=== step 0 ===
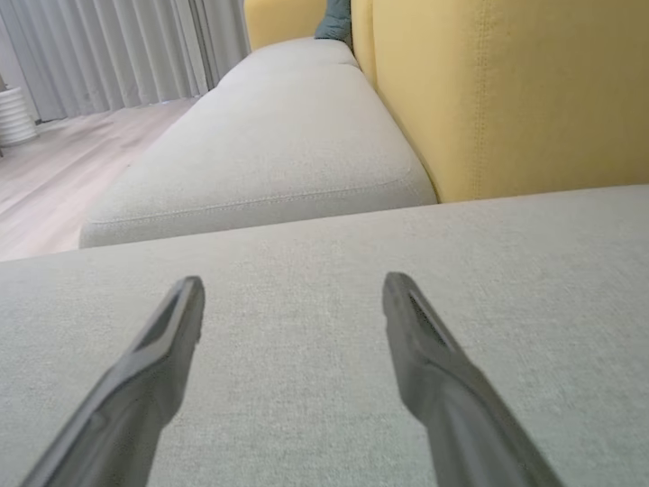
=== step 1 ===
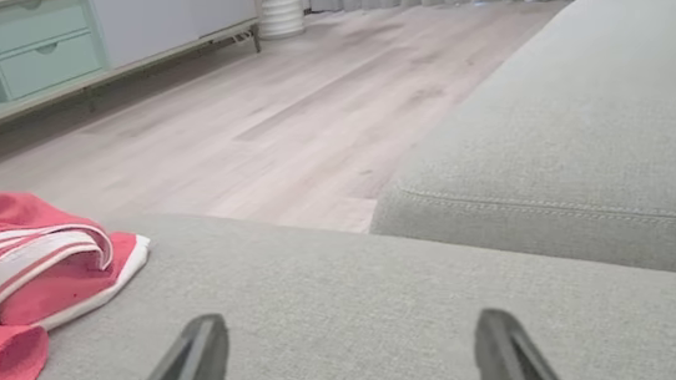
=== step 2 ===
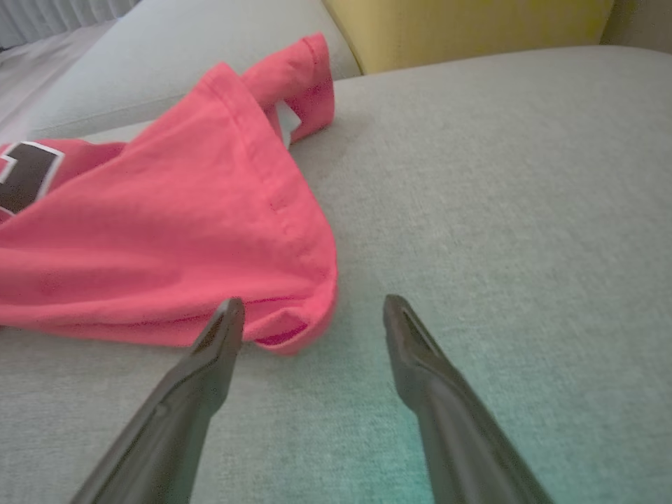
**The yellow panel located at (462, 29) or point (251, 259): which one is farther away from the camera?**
the yellow panel located at (462, 29)

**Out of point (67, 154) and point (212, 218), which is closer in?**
point (212, 218)

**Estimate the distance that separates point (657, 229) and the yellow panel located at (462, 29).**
0.383 metres

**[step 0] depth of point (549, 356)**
0.258 metres

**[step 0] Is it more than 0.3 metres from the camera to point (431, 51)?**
yes

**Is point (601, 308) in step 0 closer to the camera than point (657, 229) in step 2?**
no

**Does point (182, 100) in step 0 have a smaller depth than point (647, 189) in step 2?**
no

